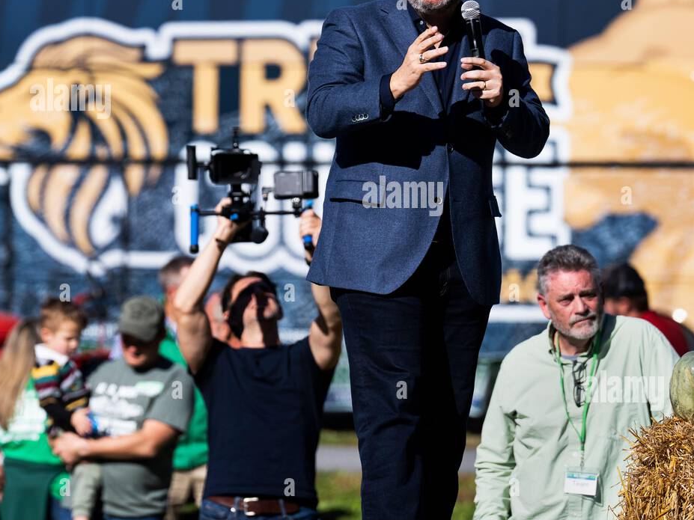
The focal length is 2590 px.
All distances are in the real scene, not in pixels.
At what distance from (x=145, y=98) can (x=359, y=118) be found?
14732 mm

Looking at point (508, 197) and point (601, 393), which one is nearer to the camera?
point (601, 393)

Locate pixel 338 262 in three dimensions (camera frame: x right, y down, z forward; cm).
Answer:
(-2, 1, 741)

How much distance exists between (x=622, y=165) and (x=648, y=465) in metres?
13.1

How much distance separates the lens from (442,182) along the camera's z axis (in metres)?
7.36

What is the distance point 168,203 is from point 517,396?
12.0 metres

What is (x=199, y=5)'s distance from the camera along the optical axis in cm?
2176

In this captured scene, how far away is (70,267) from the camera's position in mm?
21321

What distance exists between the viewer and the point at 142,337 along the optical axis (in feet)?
44.8

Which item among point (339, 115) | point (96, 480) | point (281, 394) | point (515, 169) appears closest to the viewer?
point (339, 115)

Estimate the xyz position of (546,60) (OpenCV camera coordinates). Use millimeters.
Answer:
(1644, -1645, 21281)

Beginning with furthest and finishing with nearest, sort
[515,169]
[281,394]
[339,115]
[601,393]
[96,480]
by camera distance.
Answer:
[515,169]
[96,480]
[281,394]
[601,393]
[339,115]

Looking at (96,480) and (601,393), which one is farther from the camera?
(96,480)

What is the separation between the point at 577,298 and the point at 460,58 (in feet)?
6.92

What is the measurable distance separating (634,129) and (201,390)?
10.4 m

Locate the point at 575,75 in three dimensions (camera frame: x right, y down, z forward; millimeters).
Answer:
(1876, -1513, 21246)

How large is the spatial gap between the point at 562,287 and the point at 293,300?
11.8m

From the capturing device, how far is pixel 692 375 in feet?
27.2

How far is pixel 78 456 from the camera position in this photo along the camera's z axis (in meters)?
13.6

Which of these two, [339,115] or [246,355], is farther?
[246,355]

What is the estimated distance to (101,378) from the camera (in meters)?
14.0

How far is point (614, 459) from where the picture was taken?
30.2 feet

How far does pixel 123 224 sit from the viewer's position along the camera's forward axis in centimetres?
2134
